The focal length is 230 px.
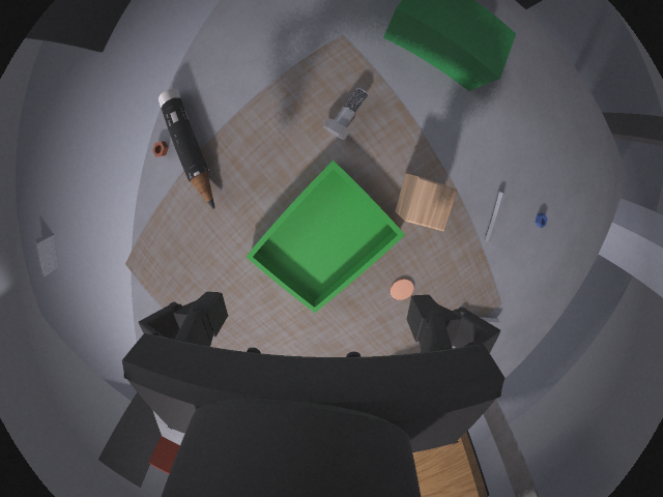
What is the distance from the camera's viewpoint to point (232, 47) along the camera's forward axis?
122 mm

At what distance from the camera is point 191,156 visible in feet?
0.459

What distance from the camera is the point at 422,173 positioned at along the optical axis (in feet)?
0.523

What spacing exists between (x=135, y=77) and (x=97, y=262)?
59.23 inches

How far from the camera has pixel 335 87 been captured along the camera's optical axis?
137 mm

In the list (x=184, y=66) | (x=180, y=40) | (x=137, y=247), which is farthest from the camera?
(x=180, y=40)

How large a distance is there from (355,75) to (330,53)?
0.026 metres

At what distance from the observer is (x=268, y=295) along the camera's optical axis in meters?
0.201

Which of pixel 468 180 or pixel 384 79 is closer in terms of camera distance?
pixel 384 79

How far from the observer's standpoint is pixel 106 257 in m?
1.239

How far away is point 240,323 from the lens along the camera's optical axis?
0.707 feet

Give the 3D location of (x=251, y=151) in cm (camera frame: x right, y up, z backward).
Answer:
(-6.0, 7.2, -15.5)

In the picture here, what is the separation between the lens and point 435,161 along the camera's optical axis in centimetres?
15.5

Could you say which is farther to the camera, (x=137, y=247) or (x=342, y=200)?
(x=137, y=247)

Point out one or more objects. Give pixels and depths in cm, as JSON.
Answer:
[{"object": "marker", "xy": [185, 143], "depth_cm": 13.6}, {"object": "tray", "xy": [325, 239], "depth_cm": 17.7}, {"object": "coin", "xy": [402, 289], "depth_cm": 19.4}, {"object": "bolt", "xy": [346, 115], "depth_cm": 13.5}, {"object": "nut", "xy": [157, 146], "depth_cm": 14.7}, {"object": "block", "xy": [454, 38], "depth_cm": 8.5}]

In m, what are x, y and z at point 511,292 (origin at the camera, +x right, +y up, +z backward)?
(0.199, -0.049, -0.200)

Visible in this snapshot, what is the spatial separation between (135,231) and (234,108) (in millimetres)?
163

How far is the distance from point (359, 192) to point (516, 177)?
15.0 centimetres
